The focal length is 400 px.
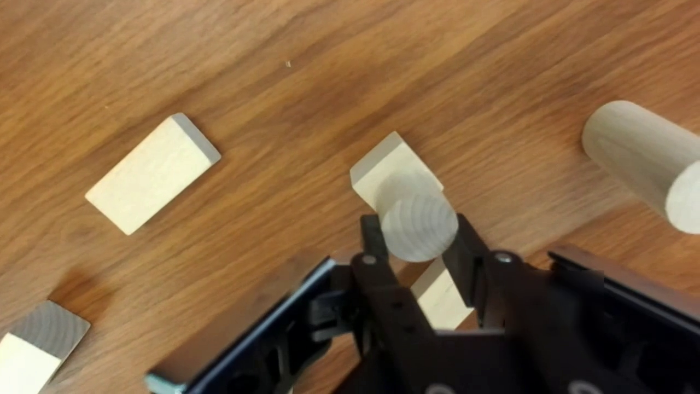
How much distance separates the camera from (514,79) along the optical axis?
7.37 inches

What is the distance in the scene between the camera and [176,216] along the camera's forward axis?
8.31 inches

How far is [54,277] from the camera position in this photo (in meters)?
0.223

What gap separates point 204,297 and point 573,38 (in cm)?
23.0

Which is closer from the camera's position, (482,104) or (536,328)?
(536,328)

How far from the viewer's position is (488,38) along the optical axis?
181 millimetres

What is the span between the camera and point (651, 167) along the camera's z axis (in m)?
0.154

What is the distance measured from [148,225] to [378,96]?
13.8 centimetres

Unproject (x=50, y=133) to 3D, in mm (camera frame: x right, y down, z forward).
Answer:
(-146, -32, 194)

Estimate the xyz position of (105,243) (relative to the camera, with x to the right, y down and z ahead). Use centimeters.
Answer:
(-13.2, 2.4, 21.6)

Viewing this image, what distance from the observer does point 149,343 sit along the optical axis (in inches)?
9.49

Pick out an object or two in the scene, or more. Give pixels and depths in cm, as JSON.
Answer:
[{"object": "block", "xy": [404, 158], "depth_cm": 17.6}, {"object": "tall cylinder", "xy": [646, 158], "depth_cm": 15.7}]

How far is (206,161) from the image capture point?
186 mm

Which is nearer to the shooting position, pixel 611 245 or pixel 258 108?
pixel 258 108

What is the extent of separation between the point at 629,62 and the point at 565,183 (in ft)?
0.202

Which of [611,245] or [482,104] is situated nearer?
[482,104]

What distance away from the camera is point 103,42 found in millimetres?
180
